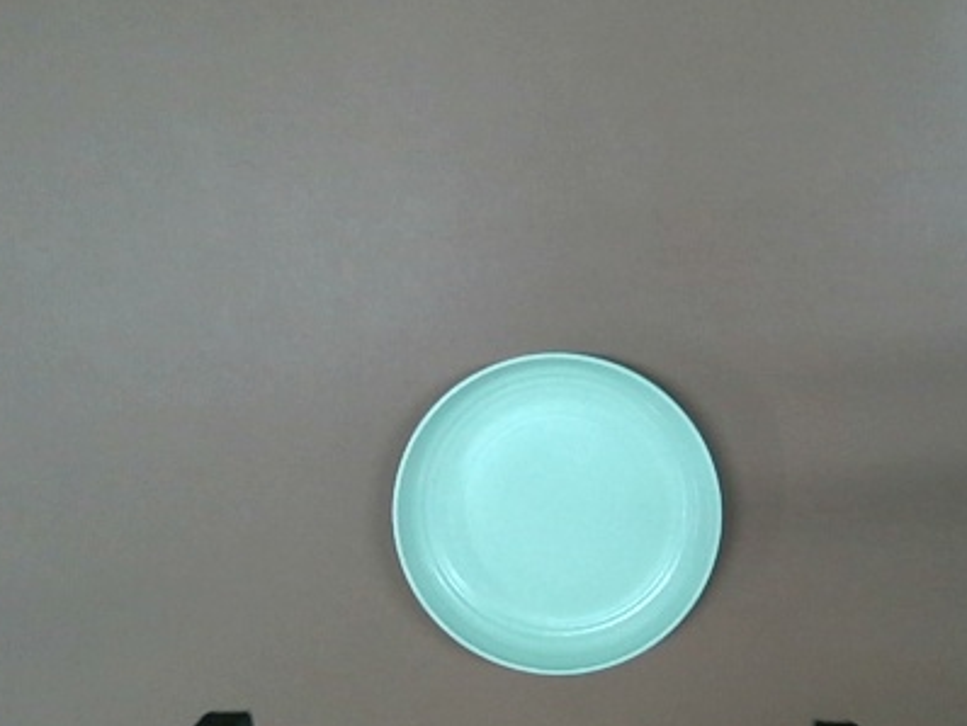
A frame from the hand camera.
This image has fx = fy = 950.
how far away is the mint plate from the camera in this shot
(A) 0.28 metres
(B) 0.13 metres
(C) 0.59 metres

C

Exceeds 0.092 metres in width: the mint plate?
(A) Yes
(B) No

A

